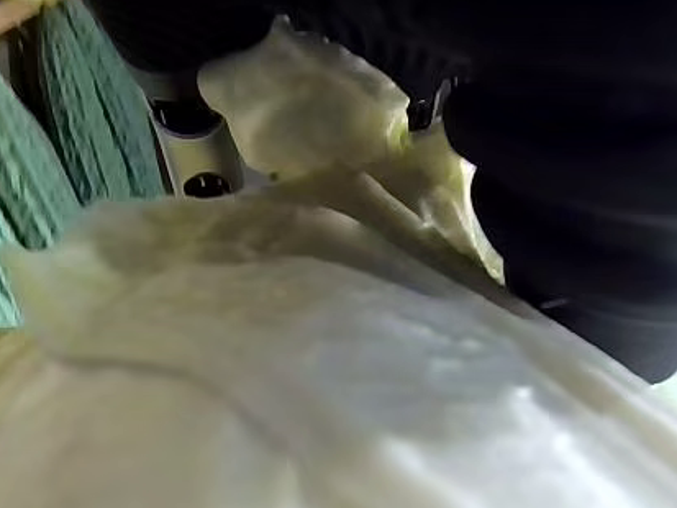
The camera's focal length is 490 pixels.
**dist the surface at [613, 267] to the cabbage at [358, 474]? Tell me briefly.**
Straight line: 1.7 inches.

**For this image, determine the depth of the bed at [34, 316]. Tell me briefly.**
There isn't a bed in this view.

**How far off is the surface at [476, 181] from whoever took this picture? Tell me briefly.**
2.8 inches.

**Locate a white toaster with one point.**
I can't spot any white toaster.

